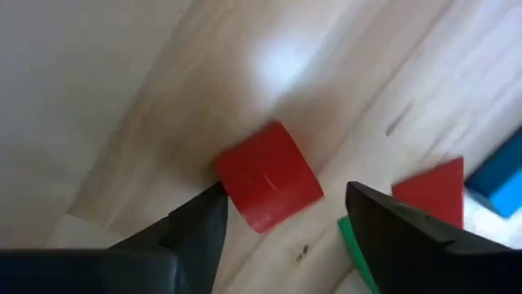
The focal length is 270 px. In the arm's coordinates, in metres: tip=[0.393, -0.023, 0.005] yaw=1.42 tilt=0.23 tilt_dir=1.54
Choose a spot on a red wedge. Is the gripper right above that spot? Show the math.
Red wedge: at (430, 198)
Spot straight below the gripper: (290, 193)
Offset right in the picture ≈ 0.067 m
Offset up in the picture ≈ -0.009 m
Picture right, in the arm's axes = (cos(yaw), sin(yaw)) = (cos(1.42), sin(1.42)) = (0.150, 0.989)
Picture up, in the arm's axes = (-sin(yaw), cos(yaw)) = (-0.989, 0.150)
Move = offset right * picture right + offset up * picture up = 0.067 * (0.150, 0.989) + (-0.009) * (-0.989, 0.150) = (0.019, 0.065) m
Goal = tip + move = (0.393, -0.023) + (0.019, 0.065) = (0.412, 0.042) m
Length of the move = sqrt(0.019^2 + 0.065^2) = 0.068 m
Lined up (within 0.02 m)? 0.068 >= 0.02, so no
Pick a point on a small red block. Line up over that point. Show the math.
Small red block: at (268, 177)
Spot straight below the gripper: (290, 193)
Offset right in the picture ≈ -0.011 m
Offset up in the picture ≈ 0.012 m
Picture right, in the arm's axes = (cos(yaw), sin(yaw)) = (cos(1.42), sin(1.42)) = (0.150, 0.989)
Picture up, in the arm's axes = (-sin(yaw), cos(yaw)) = (-0.989, 0.150)
Move = offset right * picture right + offset up * picture up = -0.011 * (0.150, 0.989) + 0.012 * (-0.989, 0.150) = (-0.014, -0.009) m
Goal = tip + move = (0.393, -0.023) + (-0.014, -0.009) = (0.379, -0.032) m
Length of the move = sqrt((-0.014)^2 + (-0.009)^2) = 0.017 m
Lined up before the move (within 0.02 m)? 0.017 < 0.02, so yes
